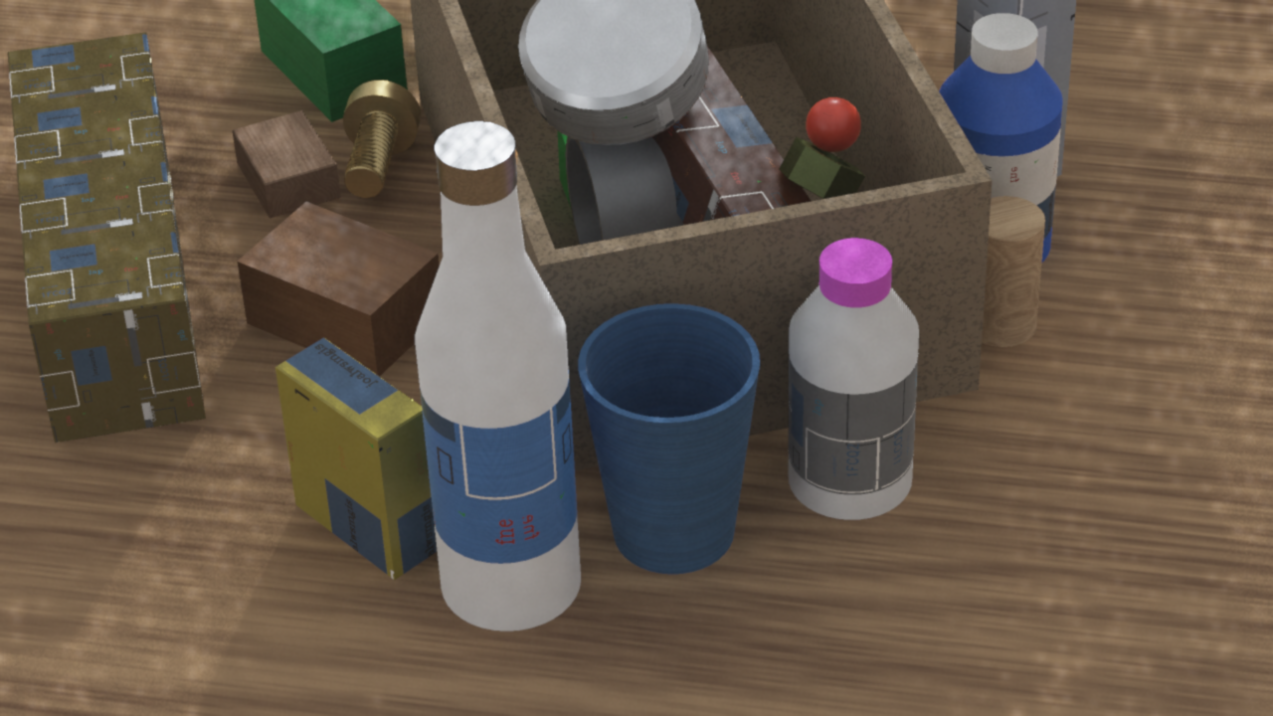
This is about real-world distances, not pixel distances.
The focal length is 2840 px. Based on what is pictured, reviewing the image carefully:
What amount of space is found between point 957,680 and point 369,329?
32.2 cm

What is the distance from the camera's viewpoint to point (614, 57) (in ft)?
4.242

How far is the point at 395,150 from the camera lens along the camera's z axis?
144.7 centimetres

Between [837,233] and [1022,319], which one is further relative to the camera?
[1022,319]

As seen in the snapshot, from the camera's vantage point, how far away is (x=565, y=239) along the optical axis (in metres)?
1.389

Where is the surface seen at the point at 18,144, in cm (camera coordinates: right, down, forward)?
(-29.3, -10.1, 134.6)

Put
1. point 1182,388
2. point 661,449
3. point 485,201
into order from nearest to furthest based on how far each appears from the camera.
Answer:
point 485,201, point 661,449, point 1182,388

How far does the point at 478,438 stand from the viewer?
1.123 m

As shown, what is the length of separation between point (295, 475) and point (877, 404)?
0.840 ft

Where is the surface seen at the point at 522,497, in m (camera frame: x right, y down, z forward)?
(-0.046, 0.056, 1.146)

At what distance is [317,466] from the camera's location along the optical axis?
1219mm

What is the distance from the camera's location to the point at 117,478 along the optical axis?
4.175 feet

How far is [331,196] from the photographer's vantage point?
4.662ft

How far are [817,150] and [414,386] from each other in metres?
0.215

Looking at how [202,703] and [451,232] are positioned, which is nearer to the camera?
[451,232]

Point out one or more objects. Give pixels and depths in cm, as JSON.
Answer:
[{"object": "block", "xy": [286, 163], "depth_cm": 141.1}, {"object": "box", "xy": [358, 456], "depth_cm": 118.5}]

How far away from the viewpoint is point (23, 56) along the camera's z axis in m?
1.402

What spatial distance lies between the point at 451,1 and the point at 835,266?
0.269m
